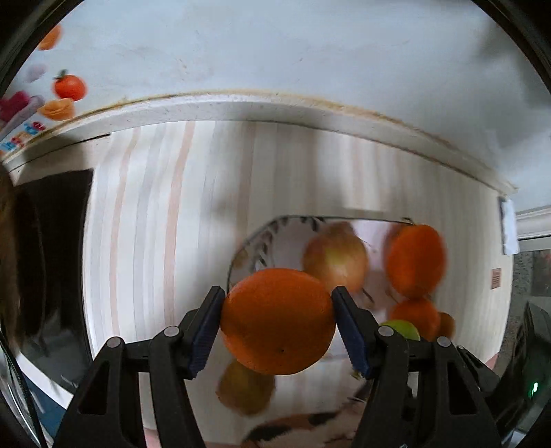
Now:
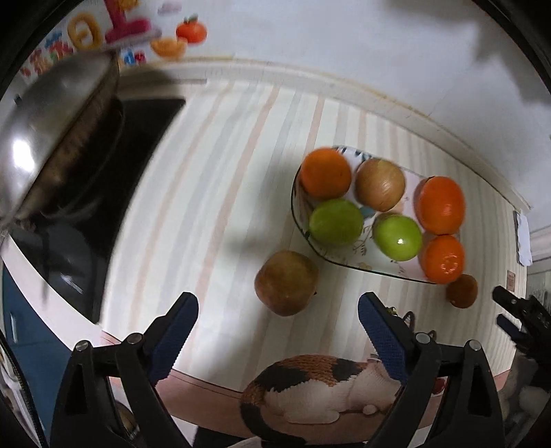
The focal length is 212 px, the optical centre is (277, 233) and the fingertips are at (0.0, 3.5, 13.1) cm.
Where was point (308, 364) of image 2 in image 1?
[286, 421]
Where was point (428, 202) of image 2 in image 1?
[399, 260]
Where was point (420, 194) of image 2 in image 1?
[390, 249]
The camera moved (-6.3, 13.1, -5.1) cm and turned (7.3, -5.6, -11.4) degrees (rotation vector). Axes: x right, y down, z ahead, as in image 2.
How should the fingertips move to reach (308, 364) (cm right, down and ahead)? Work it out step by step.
Match in image 1: (286, 421)
Lens distortion: too large to triangulate
Depth by eye ≈ 23.3 cm
Right of the camera ≈ 3.9 cm
Down from the camera ≈ 16.8 cm
From the fingertips = (right, down, depth) - fingertips = (3.9, 16.8, 23.3) - (0.0, 3.5, 13.1) = (3.9, 13.3, 10.2) cm
Between the fingers? no
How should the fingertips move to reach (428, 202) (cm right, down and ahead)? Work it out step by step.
Match in image 1: (399, 260)
Lens distortion: too large to triangulate
Depth by eye ≈ 24.1 cm
Right of the camera ≈ 21.3 cm
Down from the camera ≈ -4.3 cm
From the fingertips = (right, down, depth) - fingertips = (21.3, -4.3, 24.1) - (0.0, 3.5, 13.1) = (21.3, -7.8, 11.0) cm
Between the fingers? no
